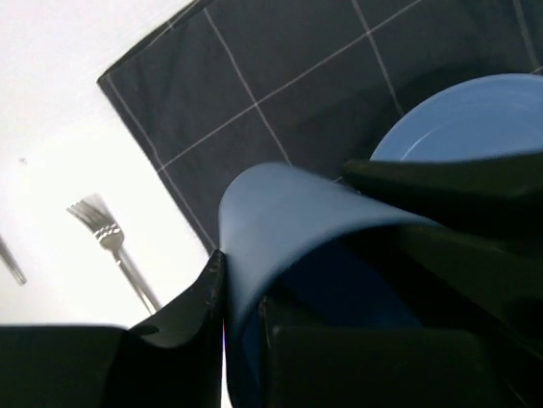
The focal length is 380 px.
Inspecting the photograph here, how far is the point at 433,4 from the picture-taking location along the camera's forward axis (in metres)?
0.268

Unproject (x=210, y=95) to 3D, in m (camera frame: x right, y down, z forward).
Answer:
(-0.049, -0.087, 0.305)

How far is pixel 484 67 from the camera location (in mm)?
282

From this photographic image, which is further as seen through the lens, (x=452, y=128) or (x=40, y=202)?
(x=40, y=202)

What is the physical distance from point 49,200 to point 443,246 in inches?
14.68

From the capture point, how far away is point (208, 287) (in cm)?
10.3

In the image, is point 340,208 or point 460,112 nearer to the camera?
point 340,208

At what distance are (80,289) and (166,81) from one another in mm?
238

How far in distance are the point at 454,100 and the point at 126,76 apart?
25.6 centimetres

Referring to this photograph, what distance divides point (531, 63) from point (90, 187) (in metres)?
0.375

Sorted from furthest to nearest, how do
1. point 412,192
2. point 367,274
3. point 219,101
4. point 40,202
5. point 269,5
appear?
point 40,202 > point 219,101 > point 269,5 > point 367,274 > point 412,192

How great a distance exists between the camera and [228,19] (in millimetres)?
286

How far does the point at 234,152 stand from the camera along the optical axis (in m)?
0.319

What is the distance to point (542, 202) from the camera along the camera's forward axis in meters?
0.079

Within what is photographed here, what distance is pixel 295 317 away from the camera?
83 millimetres

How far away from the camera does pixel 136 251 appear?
36.8 cm

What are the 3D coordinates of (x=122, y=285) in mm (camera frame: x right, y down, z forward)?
(-154, 84, 382)

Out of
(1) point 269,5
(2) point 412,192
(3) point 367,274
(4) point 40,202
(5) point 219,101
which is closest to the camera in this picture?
(2) point 412,192

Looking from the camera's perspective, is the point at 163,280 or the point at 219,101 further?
the point at 163,280

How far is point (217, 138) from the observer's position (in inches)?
12.41

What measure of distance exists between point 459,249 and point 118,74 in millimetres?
303

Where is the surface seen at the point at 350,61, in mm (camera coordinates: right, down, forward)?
(59, -107, 286)

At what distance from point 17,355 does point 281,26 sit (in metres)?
0.291
